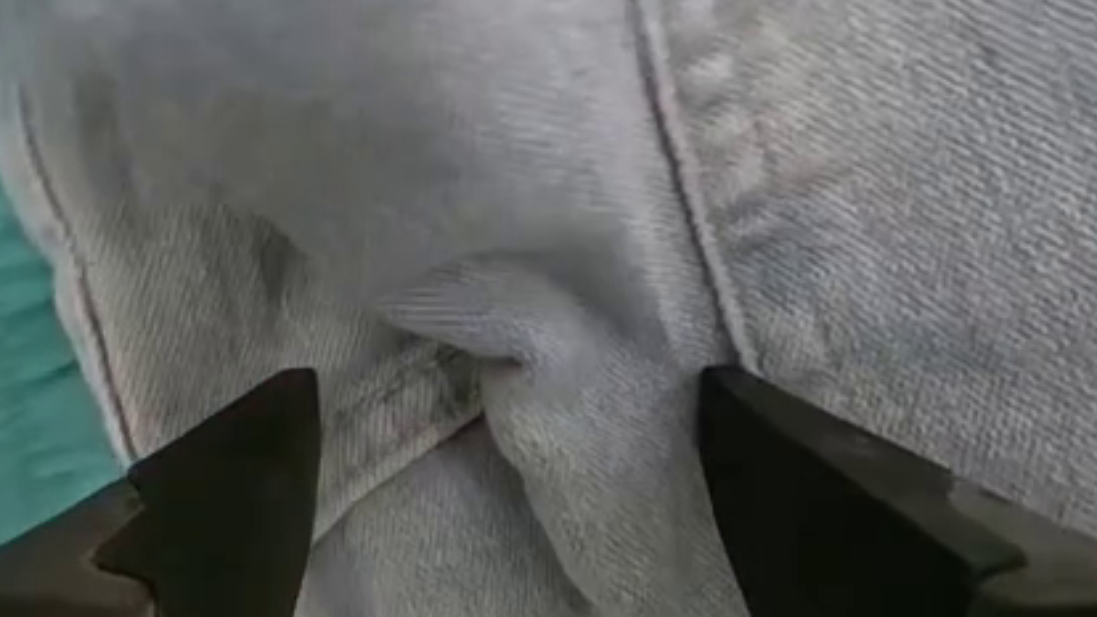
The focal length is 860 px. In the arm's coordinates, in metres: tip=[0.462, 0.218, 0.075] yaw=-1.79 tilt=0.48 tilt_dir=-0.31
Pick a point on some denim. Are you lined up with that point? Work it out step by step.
Denim: pixel (541, 94)
Going straight down, the gripper lands at: (508, 407)
Error right in the image ≈ 0.003 m
Error up in the image ≈ 0.038 m
Image right, in the arm's axes = (cos(yaw), sin(yaw)) = (cos(-1.79), sin(-1.79)) = (-0.217, -0.976)
Image up, in the arm's axes = (-sin(yaw), cos(yaw)) = (0.976, -0.217)
Move = error right × image right + error up × image up = 0.003 × (-0.217, -0.976) + 0.038 × (0.976, -0.217) = (0.036, -0.011) m
Goal = tip + move = (0.462, 0.218) + (0.036, -0.011) = (0.498, 0.207) m
Distance to move = √(0.036² + (-0.011)²) = 0.038 m
Lined up (within 0.02 m)? 0.038 ≥ 0.02, so no
